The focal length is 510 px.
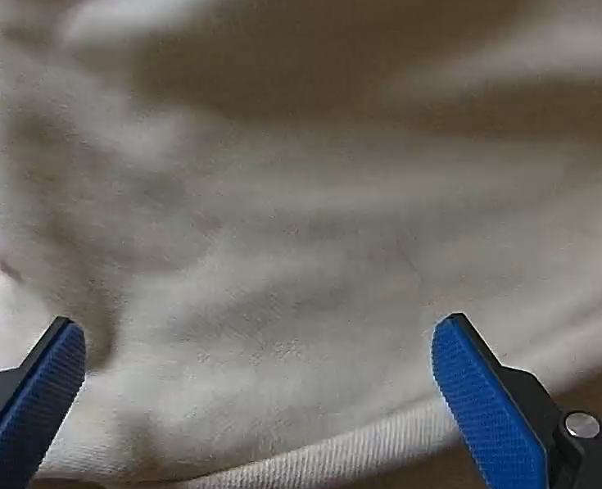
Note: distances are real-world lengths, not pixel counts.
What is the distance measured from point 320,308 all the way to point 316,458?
0.044 m

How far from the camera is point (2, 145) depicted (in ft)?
0.471

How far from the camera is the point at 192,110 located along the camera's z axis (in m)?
0.152

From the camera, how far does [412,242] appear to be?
0.151 m

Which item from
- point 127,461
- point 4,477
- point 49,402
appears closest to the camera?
point 4,477

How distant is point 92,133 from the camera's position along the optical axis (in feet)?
0.489

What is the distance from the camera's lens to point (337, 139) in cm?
15.3

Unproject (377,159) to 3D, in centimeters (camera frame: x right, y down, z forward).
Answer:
(2.4, -2.6, 15.3)

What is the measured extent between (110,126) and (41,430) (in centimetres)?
10.0

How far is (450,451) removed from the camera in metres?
0.146

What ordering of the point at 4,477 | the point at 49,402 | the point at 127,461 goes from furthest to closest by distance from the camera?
the point at 127,461 > the point at 49,402 > the point at 4,477

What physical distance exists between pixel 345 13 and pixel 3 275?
5.56 inches

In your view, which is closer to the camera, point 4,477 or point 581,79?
point 4,477

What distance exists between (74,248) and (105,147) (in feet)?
0.111

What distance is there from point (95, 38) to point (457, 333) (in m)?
0.139

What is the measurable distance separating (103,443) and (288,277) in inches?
2.93

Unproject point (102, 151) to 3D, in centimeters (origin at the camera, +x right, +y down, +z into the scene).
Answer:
(-6.3, -2.9, 15.0)

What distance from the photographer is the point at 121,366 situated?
0.146 metres

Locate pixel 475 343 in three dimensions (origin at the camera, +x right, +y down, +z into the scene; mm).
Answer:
(37, 21, 101)

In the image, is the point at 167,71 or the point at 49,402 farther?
the point at 167,71

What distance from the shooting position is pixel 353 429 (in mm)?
142

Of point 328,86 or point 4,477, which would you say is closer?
point 4,477

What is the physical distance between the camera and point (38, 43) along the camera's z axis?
14.7 cm
